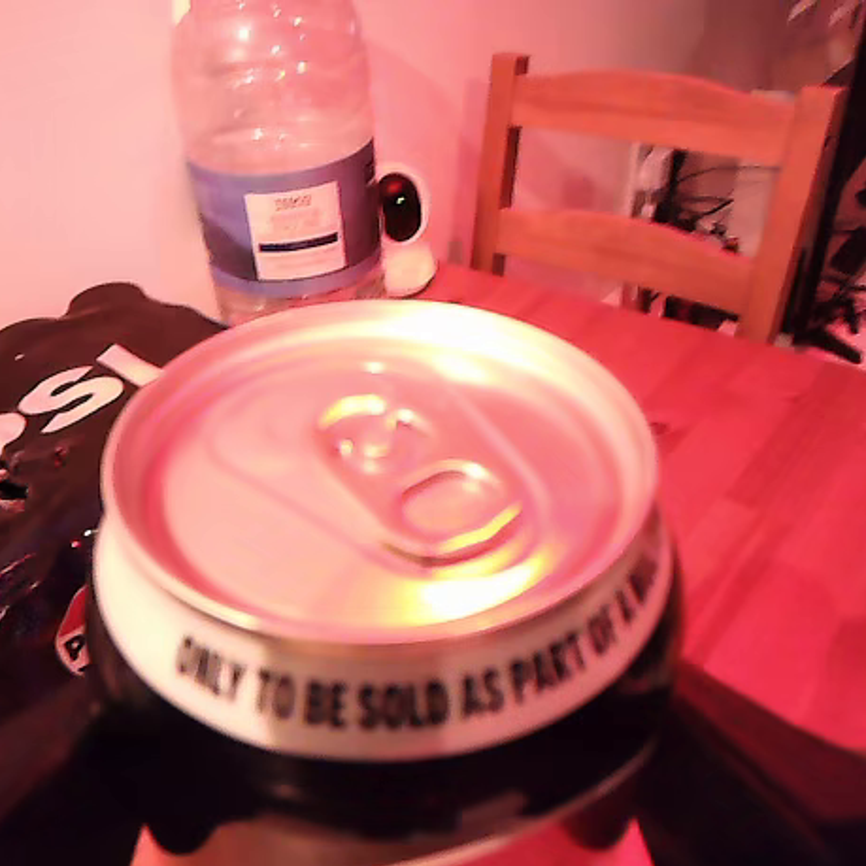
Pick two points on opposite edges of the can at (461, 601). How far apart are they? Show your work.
True size ~ 5.5 cm
Opposite edges: (91, 605), (677, 600)
Apparent size = sqrt((677 - 91)**2 + (605 - 600)**2) = 586 px
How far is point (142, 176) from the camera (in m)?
0.68
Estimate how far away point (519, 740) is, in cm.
7.1
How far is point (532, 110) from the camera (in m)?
0.87
